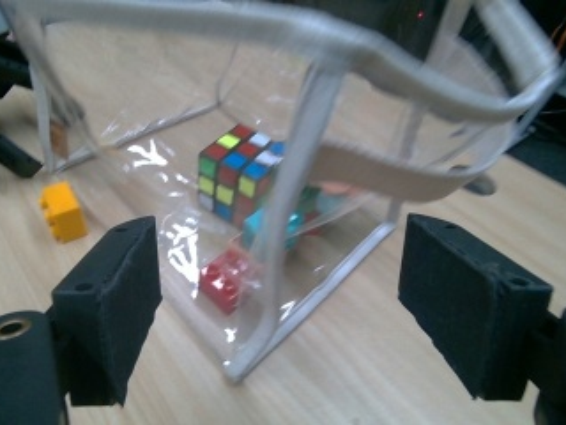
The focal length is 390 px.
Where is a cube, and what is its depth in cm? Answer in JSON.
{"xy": [236, 172], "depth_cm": 28.5}
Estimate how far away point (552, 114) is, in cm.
177.1
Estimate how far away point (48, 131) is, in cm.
30.5
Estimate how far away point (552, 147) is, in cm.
174.0
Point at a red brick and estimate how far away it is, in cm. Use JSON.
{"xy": [223, 277], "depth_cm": 26.4}
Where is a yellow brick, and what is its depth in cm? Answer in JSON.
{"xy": [64, 211], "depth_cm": 27.1}
